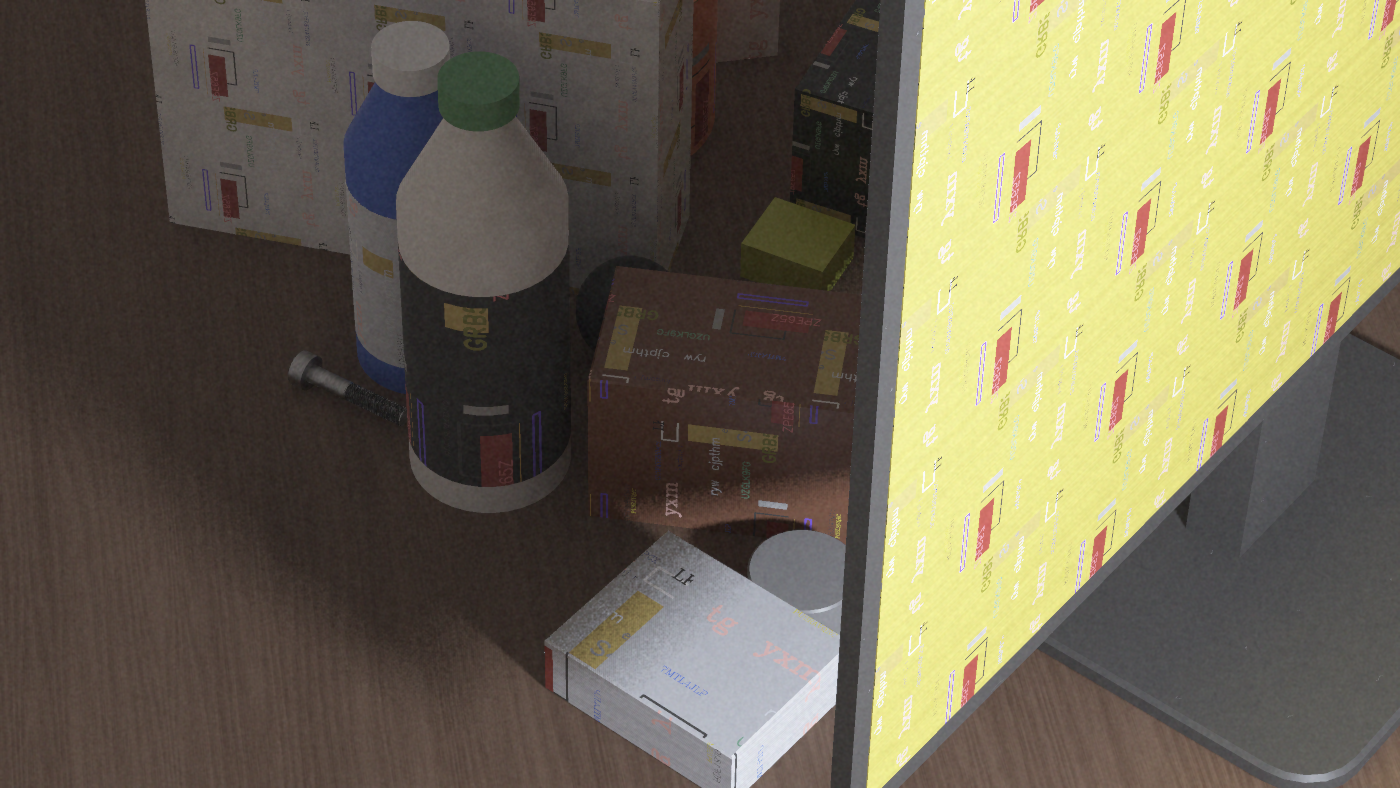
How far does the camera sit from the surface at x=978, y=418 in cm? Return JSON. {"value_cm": 119}
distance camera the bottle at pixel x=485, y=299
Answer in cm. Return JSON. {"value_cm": 143}
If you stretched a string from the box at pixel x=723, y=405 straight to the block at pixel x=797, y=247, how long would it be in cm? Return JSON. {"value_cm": 16}
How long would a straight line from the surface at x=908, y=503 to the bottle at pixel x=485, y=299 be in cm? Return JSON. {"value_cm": 31}
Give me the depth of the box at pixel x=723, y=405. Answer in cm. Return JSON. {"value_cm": 146}
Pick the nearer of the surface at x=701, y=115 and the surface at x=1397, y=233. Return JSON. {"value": "surface at x=1397, y=233"}
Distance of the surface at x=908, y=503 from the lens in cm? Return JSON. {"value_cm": 117}
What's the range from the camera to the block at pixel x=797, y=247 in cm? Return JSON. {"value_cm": 160}
